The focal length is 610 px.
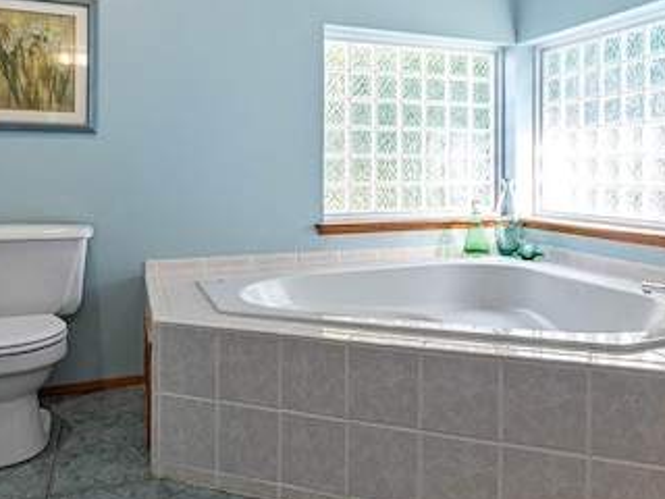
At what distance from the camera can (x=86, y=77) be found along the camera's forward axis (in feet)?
8.52

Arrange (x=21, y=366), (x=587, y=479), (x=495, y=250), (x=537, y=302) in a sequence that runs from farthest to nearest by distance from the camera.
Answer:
(x=495, y=250) > (x=537, y=302) > (x=21, y=366) > (x=587, y=479)

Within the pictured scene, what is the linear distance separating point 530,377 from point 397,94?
1.99 m

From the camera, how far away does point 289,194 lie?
9.56 ft

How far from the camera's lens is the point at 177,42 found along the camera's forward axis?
267cm

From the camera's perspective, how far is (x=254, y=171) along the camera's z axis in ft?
9.35

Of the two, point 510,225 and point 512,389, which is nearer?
point 512,389

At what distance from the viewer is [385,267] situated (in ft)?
9.32

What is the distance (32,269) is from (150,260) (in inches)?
17.8

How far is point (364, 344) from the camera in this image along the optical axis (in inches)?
67.0

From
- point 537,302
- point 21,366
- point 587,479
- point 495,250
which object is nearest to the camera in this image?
point 587,479

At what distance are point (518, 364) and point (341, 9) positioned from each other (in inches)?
79.0

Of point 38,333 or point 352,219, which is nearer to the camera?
point 38,333

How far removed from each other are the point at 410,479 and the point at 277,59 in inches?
75.2

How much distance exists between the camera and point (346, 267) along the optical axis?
9.67 ft

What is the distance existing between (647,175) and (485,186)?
3.12 feet

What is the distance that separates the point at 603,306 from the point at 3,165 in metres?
2.41

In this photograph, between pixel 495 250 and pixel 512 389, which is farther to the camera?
pixel 495 250

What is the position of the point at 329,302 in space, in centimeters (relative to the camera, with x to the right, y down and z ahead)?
(0, 22, 273)

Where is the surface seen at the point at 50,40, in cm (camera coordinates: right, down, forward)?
(-112, -85, 255)

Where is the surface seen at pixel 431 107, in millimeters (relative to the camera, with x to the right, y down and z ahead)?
(542, -774, 3216)

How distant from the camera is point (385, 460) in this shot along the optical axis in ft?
5.61

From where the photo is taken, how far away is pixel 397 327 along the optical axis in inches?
69.8
